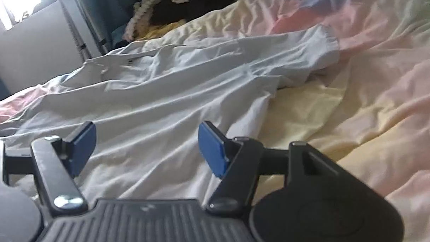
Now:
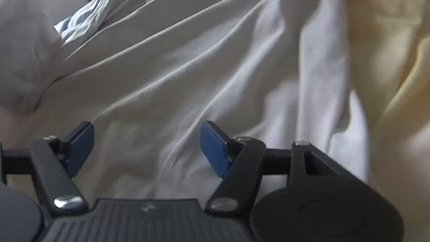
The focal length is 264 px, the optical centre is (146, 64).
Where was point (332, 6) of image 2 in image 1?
[254, 113]
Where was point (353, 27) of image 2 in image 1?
[268, 126]
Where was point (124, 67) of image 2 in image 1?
[110, 129]
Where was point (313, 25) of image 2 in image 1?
[238, 124]
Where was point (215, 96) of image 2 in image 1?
[168, 159]
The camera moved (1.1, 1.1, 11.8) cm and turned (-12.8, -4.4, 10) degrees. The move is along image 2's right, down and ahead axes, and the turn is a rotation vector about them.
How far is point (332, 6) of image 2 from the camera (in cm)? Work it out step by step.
Match in image 1: (254, 113)
Lens distortion: too large to triangulate
Depth ≈ 15.8 cm
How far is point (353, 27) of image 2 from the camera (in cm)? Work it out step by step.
Match in image 1: (268, 126)
Lens distortion: too large to triangulate
Depth ≈ 15.0 cm
